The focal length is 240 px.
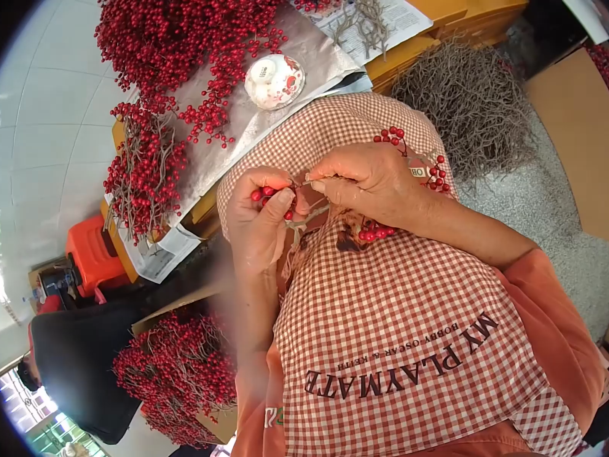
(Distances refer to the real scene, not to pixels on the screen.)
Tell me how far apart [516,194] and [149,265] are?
1.552 meters

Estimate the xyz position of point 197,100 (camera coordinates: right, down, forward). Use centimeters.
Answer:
(-25.4, -29.4, 44.4)

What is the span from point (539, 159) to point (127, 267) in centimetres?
192.1

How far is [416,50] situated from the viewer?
44.9 centimetres

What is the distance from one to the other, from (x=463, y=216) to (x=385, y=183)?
10.4 centimetres

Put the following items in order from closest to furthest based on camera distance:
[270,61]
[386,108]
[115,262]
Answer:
1. [270,61]
2. [386,108]
3. [115,262]

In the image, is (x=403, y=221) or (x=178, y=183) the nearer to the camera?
(x=403, y=221)

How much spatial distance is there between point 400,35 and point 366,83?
19.6 cm

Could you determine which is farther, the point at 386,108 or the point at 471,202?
the point at 471,202

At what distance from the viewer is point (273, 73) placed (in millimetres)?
328

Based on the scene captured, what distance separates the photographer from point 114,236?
2.905ft

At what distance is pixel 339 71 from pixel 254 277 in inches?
14.19

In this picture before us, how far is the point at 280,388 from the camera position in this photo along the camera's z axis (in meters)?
0.196

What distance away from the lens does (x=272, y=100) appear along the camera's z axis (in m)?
0.362

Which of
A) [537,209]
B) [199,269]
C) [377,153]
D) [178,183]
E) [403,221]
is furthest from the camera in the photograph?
[199,269]

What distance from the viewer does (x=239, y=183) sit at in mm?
234

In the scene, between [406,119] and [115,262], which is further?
[115,262]

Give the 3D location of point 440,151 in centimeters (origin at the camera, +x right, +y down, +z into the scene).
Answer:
(31.9, -18.6, 46.8)

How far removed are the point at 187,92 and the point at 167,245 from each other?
0.536 metres

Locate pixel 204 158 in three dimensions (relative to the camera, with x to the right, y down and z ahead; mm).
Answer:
(-219, -149, 459)

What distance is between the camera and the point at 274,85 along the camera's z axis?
341 millimetres

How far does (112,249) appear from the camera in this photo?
0.903m

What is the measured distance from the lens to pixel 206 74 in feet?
1.406
